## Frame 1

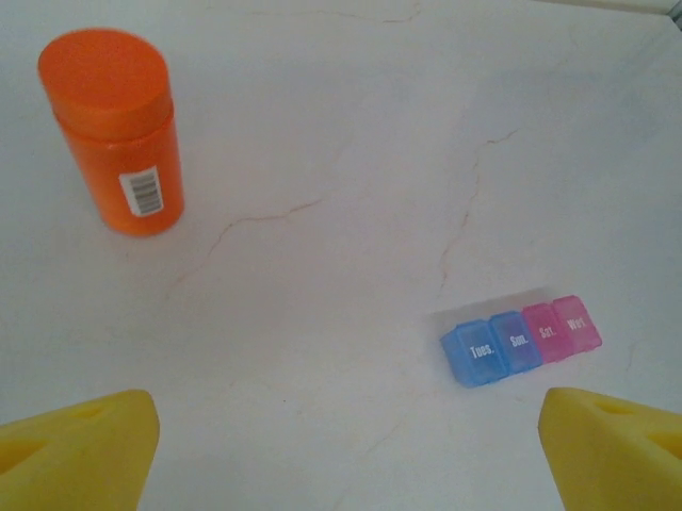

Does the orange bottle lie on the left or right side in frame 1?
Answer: left
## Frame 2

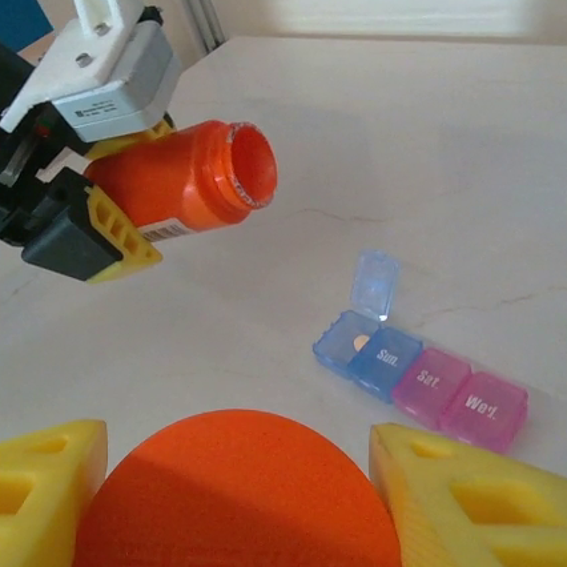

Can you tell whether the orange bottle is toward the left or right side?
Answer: left
